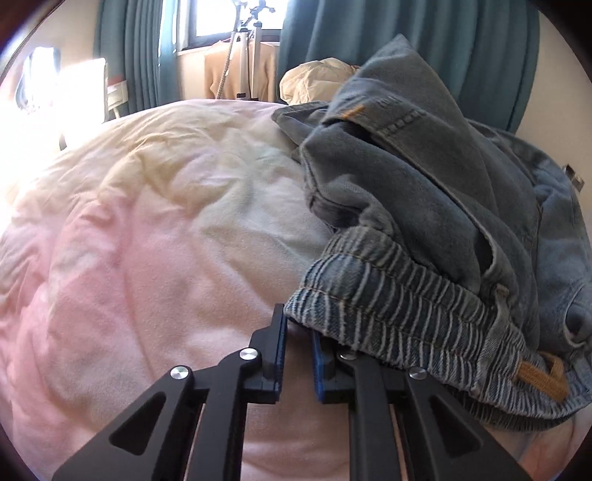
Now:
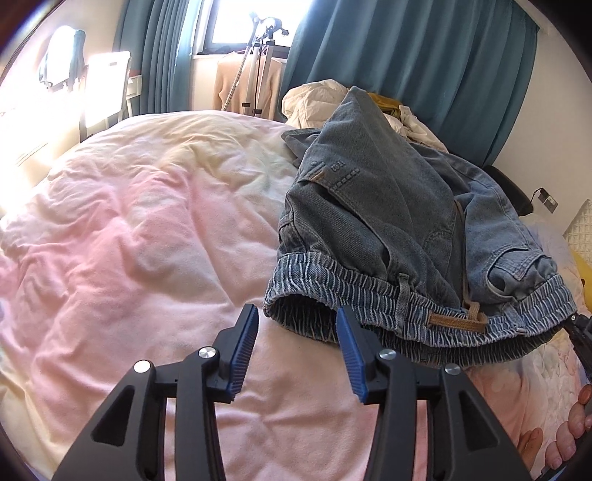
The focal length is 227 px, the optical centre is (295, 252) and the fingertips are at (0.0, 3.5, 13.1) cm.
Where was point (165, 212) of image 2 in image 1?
[77, 286]
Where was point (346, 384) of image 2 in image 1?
out of view
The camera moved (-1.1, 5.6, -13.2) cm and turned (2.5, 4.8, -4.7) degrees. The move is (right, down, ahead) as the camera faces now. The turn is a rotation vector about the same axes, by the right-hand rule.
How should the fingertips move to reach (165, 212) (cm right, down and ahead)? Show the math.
In image 1: (77, 286)
Lens distortion: too large to triangulate
Estimated depth: about 21.6 cm
Right of the camera: about -14.2 cm
Down from the camera: about -4.3 cm
Offset = (right, down, depth) - fingertips = (-14.2, -4.3, 21.6) - (0.0, 3.5, 13.1) = (-14.2, -7.8, 8.5) cm
If I closed now, would that point be between the fingertips? no
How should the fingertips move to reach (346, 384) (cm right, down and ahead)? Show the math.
In image 1: out of view, so can't triangulate
Estimated depth: about 15.1 cm
Right of the camera: about 4.0 cm
Down from the camera: about 10.2 cm
Offset = (right, down, depth) - fingertips = (4.0, 10.2, 15.1) - (0.0, 3.5, 13.1) = (4.0, 6.7, 2.0) cm
If I closed now, would that point be between the fingertips? no
